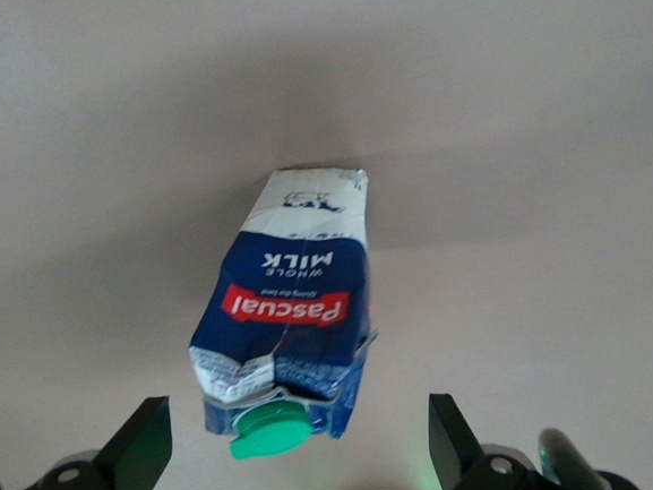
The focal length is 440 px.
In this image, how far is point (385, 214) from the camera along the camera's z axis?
352mm

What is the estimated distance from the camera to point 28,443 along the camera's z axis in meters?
0.518

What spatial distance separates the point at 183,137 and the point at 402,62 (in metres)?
0.166

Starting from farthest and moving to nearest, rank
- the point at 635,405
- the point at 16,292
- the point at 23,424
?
the point at 23,424
the point at 635,405
the point at 16,292

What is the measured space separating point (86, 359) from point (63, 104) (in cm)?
26.0

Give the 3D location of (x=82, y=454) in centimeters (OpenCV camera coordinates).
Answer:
(-27.6, 23.7, 49.3)

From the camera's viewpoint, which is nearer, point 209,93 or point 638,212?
point 209,93

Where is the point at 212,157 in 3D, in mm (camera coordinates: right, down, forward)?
(-87, -66, 332)

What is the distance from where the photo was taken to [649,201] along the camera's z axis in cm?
34.0

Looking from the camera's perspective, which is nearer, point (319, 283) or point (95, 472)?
point (95, 472)

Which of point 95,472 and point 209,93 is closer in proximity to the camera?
point 95,472

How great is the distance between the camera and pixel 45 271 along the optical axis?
390mm

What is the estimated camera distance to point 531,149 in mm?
321

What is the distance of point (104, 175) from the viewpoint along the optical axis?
0.342 meters

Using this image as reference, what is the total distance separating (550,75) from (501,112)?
0.125ft

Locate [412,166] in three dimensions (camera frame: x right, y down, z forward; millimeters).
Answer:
(65, -59, 331)

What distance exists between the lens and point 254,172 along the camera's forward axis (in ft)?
1.107

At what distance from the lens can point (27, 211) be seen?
360mm

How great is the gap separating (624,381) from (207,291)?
1.389 feet

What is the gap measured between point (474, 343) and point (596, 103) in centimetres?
23.1

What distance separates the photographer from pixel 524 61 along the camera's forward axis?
29.1 centimetres

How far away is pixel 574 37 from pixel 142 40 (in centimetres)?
28.6

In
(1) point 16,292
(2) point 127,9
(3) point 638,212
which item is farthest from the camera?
(1) point 16,292
